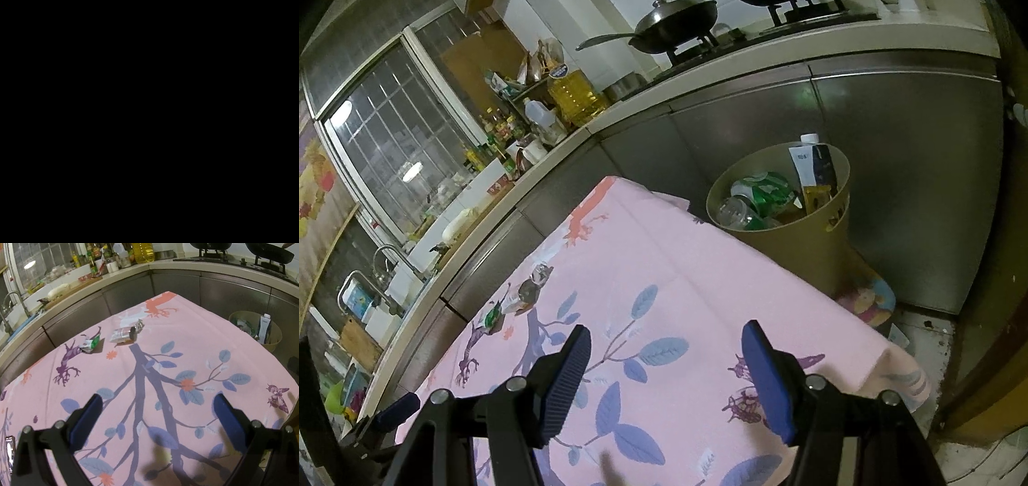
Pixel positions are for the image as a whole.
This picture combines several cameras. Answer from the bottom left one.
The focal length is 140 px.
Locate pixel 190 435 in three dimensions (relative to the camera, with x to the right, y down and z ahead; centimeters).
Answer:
(6.3, 11.5, 18.9)

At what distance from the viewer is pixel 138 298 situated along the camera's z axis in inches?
33.10

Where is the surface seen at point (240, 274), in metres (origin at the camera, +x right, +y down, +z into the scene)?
(0.388, -0.390, 0.392)

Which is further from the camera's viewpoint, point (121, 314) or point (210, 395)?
point (121, 314)

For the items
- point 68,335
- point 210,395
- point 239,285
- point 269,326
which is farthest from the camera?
point 68,335

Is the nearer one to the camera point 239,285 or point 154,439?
point 154,439

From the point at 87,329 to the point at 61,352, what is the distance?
0.450 ft

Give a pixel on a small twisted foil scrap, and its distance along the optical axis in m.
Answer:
(140, 325), 0.394 m

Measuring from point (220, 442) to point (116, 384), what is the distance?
227 mm

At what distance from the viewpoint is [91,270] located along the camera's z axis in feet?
2.94

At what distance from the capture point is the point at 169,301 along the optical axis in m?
0.47

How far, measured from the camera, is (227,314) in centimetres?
60.1

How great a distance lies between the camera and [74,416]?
0.261 feet

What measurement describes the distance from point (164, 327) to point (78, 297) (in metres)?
0.52

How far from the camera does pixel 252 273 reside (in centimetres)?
34.3

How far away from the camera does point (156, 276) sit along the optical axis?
78.3 centimetres

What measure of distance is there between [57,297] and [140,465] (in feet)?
3.01

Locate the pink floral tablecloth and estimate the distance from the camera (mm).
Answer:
(199, 351), 289 mm

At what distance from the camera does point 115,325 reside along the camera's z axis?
0.44m

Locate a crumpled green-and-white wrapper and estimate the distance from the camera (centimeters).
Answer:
[90,343], 35.3 centimeters

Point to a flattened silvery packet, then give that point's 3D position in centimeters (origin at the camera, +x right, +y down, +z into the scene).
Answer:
(123, 335), at (-6.5, -7.5, 33.6)
